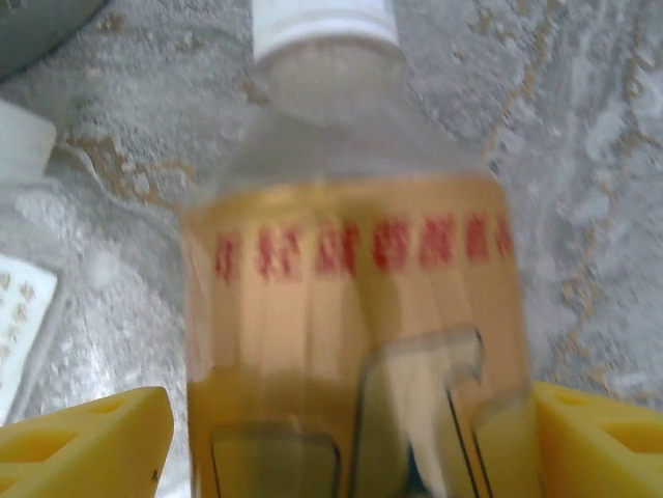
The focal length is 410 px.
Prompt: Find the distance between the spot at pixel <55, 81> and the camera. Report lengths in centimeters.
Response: ~12.3 centimeters

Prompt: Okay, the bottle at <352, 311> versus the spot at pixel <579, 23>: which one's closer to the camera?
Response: The bottle at <352, 311>

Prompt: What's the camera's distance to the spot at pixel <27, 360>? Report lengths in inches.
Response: ~4.9 inches

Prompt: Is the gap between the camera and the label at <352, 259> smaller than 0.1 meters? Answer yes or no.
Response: Yes

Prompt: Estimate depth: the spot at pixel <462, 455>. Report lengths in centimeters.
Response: ~6.0 centimeters

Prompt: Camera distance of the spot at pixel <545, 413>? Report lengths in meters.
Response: ~0.076 meters

